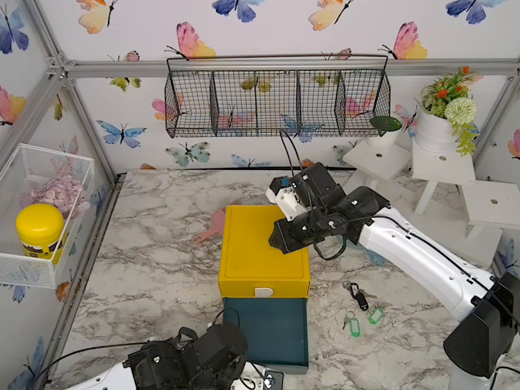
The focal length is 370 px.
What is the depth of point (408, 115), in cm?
111.3
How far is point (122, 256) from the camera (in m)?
1.045
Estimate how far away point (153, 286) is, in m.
0.983
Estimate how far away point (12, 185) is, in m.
0.743
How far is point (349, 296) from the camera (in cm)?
96.5
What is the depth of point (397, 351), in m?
0.875
